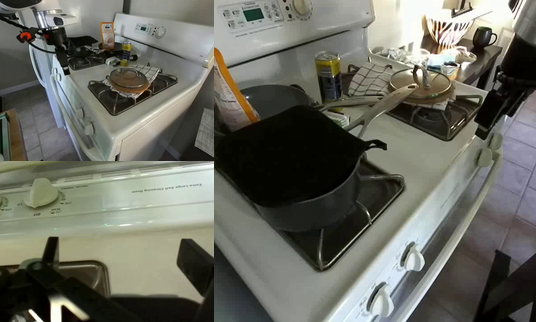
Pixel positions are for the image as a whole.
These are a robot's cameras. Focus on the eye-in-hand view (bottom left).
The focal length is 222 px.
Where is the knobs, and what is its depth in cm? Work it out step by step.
Position in the image: (43, 193)
Edge pixels: (30, 188), (53, 200)
Apparent size = √((53 − 30)² + (200 − 188)²) = 26 px
Physical size ≈ 3.7 cm
Distance = focal length × physical size / apparent size = 222 × 3.7 / 26 = 31.6 cm
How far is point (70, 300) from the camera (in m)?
0.086
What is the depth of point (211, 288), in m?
0.096
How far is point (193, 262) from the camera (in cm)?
14.1
